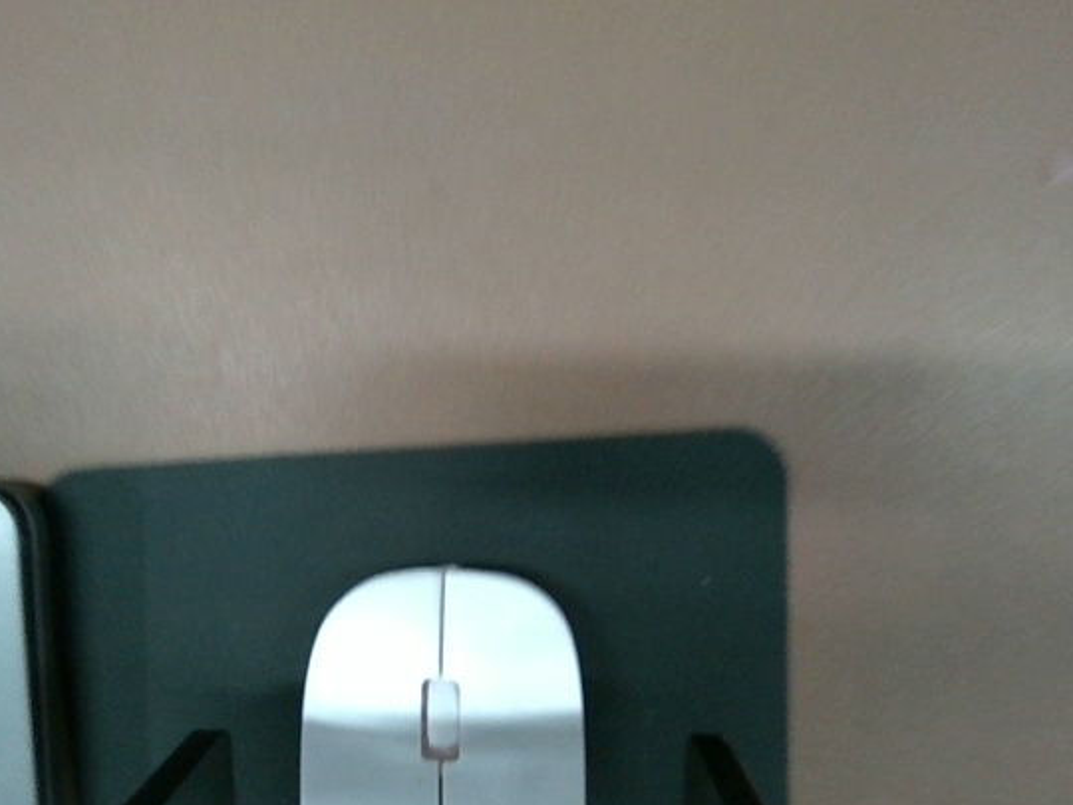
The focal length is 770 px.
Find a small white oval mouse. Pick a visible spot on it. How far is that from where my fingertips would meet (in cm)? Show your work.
Where the fingertips would meet: at (458, 776), depth ≈ 16.4 cm
Small white oval mouse: at (442, 700), depth ≈ 15.5 cm
Forward = object depth - fingertip depth = 15.5 - 16.4 = -0.9 cm
Right of the fingertips ≈ -0.3 cm
Down from the fingertips ≈ -1.9 cm
Straight-line distance = sqrt(forward^2 + right^2 + down^2) = sqrt((-0.9)^2 + (-0.3)^2 + (-1.9)^2) = 2.1 cm
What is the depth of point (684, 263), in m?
0.160
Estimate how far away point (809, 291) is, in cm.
16.1
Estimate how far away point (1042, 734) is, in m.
0.174
